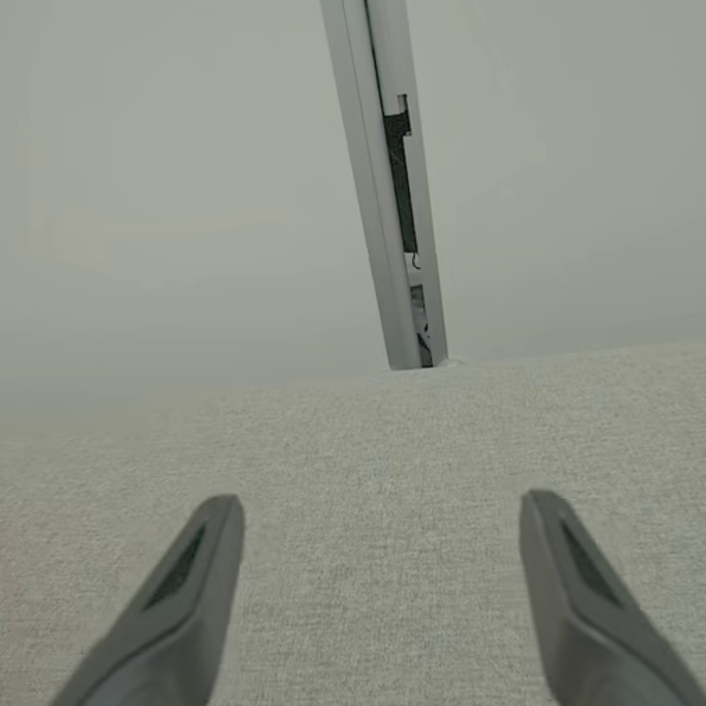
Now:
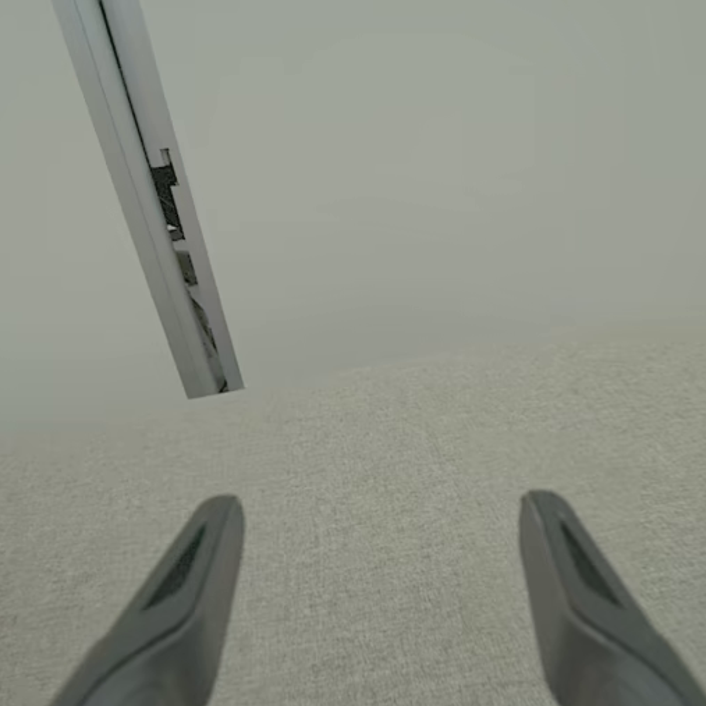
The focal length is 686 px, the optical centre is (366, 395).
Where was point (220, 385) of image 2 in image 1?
[425, 358]
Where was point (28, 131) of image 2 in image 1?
[266, 75]
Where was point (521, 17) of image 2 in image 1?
out of view
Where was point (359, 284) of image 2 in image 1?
[594, 257]
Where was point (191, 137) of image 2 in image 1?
[431, 84]
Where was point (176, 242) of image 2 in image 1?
[400, 198]
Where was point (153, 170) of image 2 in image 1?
[387, 118]
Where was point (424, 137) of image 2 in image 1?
[696, 90]
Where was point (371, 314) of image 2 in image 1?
[602, 290]
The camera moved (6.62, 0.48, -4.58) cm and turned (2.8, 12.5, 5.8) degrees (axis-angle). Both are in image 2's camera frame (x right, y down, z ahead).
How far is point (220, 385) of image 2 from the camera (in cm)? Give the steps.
In image 1: (425, 358)
Lens distortion: small
Corrected for the turn = (425, 358) rotated by (-2.8, -12.5, -5.8) degrees = (273, 393)
Shift in x = 273 - 220 = 53 px
Pixels from centre = 273 - 366 = -93 px
Depth = (focal length × move right - pixels from centre × move ahead) / shift = (686 × 6.62 - (-93) × (-4.58)) / 53 = (4541.32 - 425.94) / 53 = 4115.38 / 53 = 77.6 cm
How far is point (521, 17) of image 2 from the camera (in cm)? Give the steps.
In image 1: out of view, so can't triangulate
Depth by eye ≈ 64.4 cm
